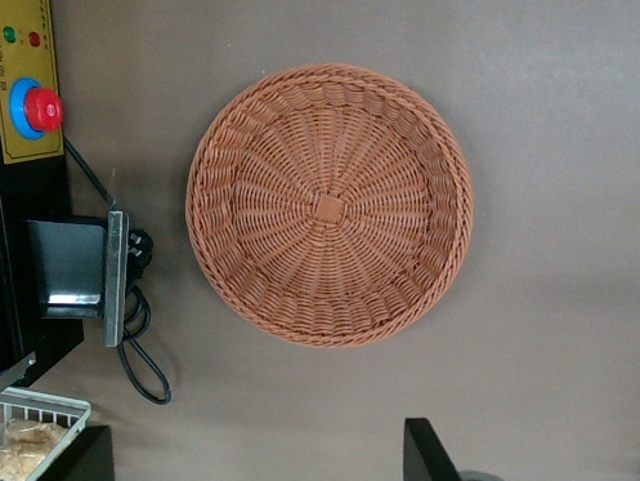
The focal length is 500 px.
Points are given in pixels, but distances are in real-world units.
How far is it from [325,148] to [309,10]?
13.8 cm

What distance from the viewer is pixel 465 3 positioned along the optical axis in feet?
1.631

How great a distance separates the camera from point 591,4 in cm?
48.7

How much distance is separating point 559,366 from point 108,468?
578 mm

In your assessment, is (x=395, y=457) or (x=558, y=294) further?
(x=395, y=457)

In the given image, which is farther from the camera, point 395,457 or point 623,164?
point 395,457

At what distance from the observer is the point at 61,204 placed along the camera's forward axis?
0.570 m

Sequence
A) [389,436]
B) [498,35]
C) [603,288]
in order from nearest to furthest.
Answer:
[498,35]
[603,288]
[389,436]

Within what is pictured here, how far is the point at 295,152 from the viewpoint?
0.536m

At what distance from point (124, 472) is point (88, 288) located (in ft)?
1.011

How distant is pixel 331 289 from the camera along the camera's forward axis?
572 millimetres

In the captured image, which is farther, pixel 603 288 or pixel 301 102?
pixel 603 288

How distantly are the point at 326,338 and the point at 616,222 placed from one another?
0.343 metres

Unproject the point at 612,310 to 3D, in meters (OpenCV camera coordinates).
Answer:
(0.339, 0.081, 0.566)

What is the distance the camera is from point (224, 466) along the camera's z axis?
67.3 centimetres

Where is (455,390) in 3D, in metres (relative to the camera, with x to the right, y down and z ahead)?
(0.168, 0.186, 0.611)

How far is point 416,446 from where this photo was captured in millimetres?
128

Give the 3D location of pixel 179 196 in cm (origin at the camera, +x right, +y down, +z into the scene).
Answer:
(-16.0, -5.0, 57.6)

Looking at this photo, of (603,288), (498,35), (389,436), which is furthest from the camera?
(389,436)

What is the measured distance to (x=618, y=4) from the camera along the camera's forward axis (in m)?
0.485

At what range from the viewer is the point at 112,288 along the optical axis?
1.741 feet

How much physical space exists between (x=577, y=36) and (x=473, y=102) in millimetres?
116

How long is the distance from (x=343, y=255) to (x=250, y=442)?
0.296 metres
